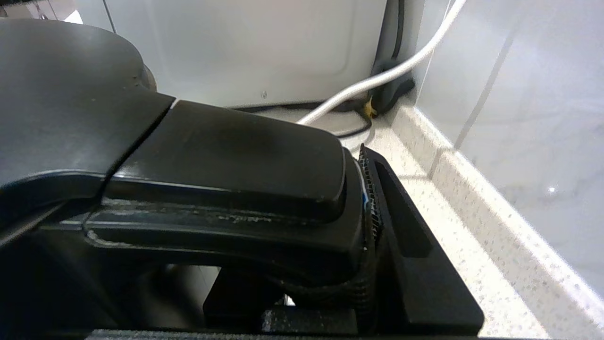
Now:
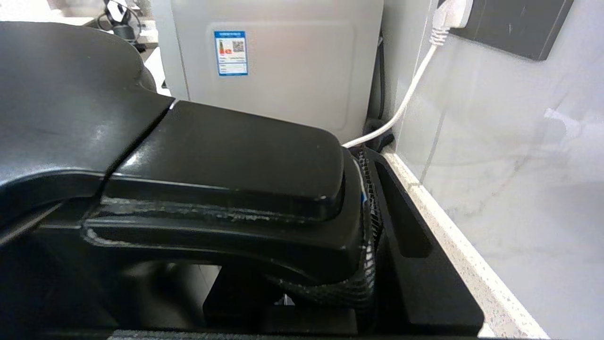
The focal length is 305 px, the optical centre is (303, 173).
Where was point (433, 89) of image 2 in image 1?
[490, 2]
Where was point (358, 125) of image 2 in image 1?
[364, 67]
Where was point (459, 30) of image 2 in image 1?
out of view
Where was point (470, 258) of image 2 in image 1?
[549, 267]
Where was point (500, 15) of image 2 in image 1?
out of view
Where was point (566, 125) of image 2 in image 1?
out of view
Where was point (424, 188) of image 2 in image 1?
[462, 155]
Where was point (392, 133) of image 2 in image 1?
[412, 78]
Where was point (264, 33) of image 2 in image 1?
out of view
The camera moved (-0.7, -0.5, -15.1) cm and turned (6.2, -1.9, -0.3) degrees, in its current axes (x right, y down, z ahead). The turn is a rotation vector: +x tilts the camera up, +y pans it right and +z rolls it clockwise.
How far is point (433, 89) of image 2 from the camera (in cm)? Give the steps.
Same point in image 1: (490, 2)
Lens distortion: small
With the camera's turn undone = (490, 2) rotated by (-6.2, 1.9, 0.3) degrees = (495, 41)
Parallax in x = 495 - 433 = 62 px
Pixels from centre = 495 - 303 = 192 px
Depth = (focal length · move right - pixels from centre · move ahead) / parallax = (305 · (-0.7) - 192 · (-15.1)) / 62 = (-213.5 - (-2899.2)) / 62 = 2685.7 / 62 = 43.3 cm
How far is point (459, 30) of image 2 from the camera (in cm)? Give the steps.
Same point in image 1: out of view, so can't triangulate
Estimated depth ≈ 37.6 cm
